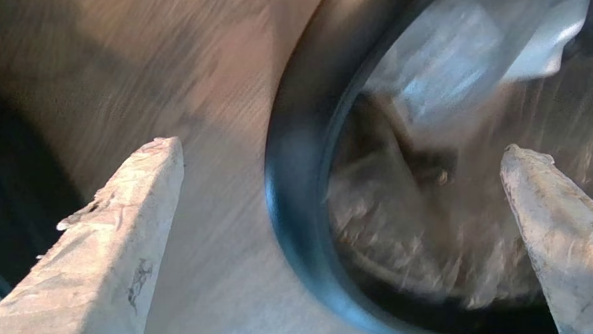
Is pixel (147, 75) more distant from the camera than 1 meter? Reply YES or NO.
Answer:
NO.
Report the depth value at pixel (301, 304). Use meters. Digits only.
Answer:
0.684
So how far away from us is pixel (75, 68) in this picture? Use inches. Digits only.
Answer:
17.4
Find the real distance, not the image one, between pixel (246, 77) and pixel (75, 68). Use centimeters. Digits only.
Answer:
17.1
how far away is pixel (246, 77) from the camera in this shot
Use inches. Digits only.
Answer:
17.6
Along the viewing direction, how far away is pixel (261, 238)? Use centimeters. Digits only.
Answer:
59.2
